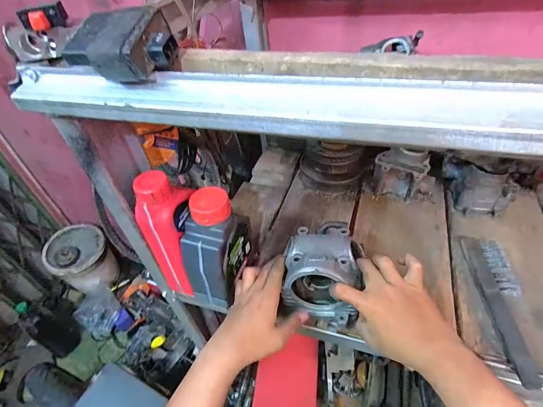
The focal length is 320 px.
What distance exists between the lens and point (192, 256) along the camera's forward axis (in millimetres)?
447

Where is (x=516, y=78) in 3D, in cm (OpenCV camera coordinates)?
(15.8, -8.1, 20.6)

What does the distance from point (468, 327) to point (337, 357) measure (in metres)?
0.487

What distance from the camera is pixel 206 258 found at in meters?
0.431

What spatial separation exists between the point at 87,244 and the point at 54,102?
1.508 meters

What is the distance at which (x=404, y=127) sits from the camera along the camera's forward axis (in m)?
0.211

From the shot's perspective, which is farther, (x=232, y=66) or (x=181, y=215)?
(x=181, y=215)

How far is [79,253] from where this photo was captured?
157.0 centimetres

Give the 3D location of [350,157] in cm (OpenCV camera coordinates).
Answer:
(16.0, -9.3, 64.9)

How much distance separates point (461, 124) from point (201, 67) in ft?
0.665

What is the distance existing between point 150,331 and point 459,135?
5.261 ft

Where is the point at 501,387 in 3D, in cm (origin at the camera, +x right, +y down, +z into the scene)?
(22.7, 18.2, 31.6)

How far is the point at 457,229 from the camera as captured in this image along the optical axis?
613 mm

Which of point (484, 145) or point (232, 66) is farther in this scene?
point (232, 66)

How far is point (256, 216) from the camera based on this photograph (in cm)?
65.3

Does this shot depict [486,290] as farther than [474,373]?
Yes

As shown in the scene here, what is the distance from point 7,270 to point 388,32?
6.418 feet

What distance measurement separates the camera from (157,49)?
0.249 meters

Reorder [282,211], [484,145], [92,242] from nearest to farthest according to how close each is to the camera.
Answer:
1. [484,145]
2. [282,211]
3. [92,242]

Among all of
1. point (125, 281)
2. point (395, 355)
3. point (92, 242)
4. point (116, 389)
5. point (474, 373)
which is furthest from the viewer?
point (125, 281)

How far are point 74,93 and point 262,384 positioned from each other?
34.79 inches

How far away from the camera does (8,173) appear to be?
1.482 meters

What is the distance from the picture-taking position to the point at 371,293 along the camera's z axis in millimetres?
408
